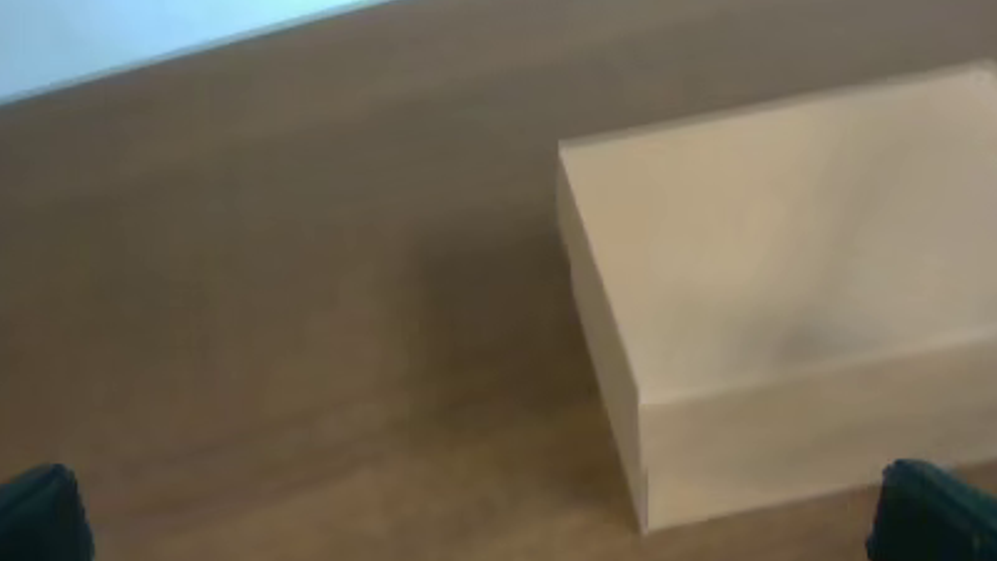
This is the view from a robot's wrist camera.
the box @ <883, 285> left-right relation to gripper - Right.
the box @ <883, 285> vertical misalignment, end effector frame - Down by 6.9 centimetres.
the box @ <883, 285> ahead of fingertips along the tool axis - 16.5 centimetres.
